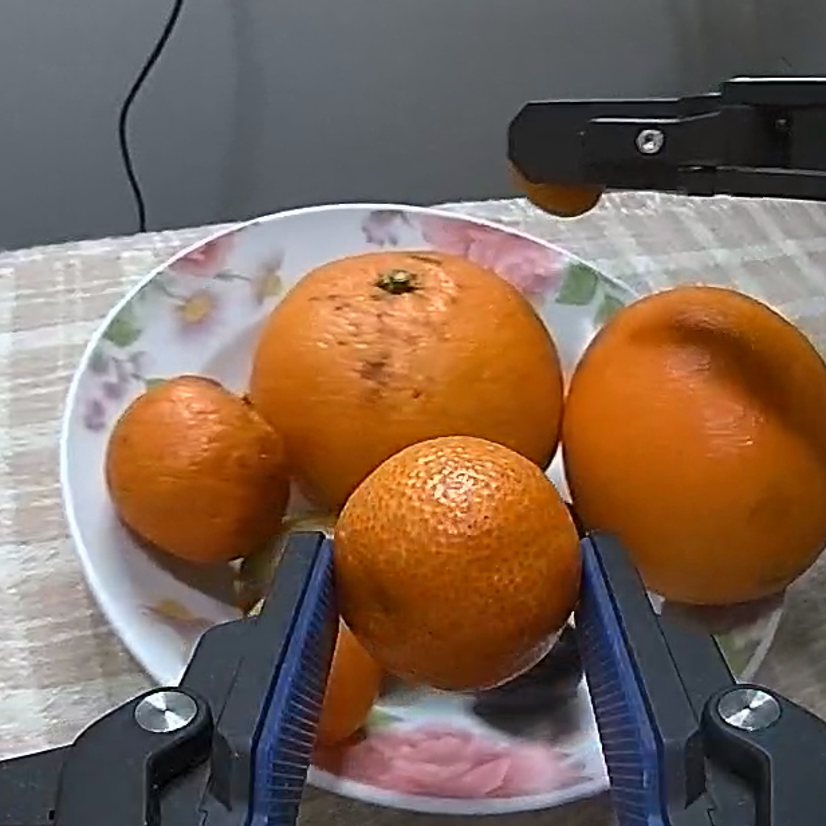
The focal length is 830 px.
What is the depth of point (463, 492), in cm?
10.5
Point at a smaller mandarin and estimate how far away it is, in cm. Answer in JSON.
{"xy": [193, 465], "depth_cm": 14.4}
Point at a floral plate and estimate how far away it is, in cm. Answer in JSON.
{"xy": [435, 763], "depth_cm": 13.8}
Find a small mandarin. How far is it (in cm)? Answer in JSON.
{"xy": [457, 559], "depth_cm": 10.0}
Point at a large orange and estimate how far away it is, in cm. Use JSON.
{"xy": [404, 372], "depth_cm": 16.5}
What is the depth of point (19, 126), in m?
0.387
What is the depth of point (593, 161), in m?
0.163
